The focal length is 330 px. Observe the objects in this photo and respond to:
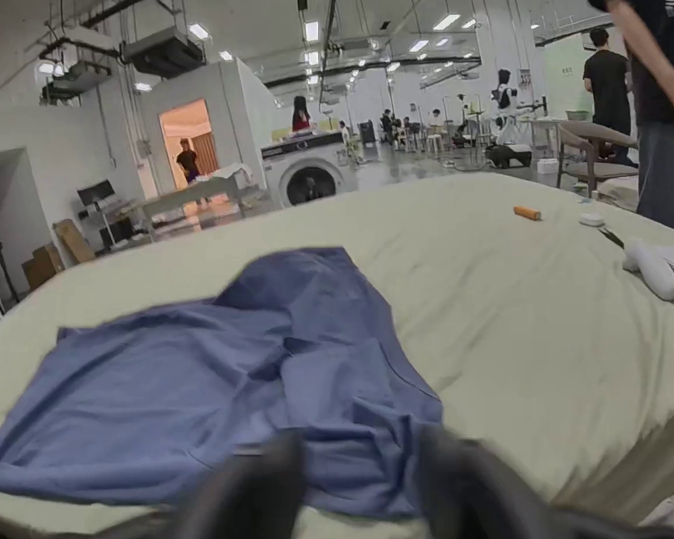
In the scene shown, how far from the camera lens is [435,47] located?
24.207 ft

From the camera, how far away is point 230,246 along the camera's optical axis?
89.4 centimetres

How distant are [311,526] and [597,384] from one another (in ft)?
0.848

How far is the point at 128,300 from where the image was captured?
2.230 ft

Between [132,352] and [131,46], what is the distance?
6.764 m

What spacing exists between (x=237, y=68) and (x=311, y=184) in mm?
5663

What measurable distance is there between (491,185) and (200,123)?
7423 millimetres

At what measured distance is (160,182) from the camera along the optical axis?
6.643 meters

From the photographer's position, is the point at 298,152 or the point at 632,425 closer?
the point at 632,425

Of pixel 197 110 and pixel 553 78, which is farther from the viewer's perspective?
pixel 197 110

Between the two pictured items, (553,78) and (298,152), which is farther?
(553,78)

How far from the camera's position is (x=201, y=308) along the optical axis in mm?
498

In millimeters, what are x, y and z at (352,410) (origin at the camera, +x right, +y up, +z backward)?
(12, -114, -253)

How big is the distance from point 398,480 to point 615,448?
16.5 centimetres

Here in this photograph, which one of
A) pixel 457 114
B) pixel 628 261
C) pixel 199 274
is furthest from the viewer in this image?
pixel 457 114

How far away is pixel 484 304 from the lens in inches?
14.73

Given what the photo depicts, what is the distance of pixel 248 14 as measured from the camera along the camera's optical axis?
6976 millimetres

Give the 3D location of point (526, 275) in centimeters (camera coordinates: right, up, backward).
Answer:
(26.7, -0.6, -41.6)

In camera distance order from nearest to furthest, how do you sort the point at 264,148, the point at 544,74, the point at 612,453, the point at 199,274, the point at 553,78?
the point at 612,453 < the point at 199,274 < the point at 264,148 < the point at 553,78 < the point at 544,74

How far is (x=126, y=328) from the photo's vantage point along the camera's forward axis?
50.1 cm

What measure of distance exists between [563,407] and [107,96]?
803.4cm

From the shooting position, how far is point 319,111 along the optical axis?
25.672 feet

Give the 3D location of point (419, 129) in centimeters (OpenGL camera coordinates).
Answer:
(205.0, 358.9, -780.8)
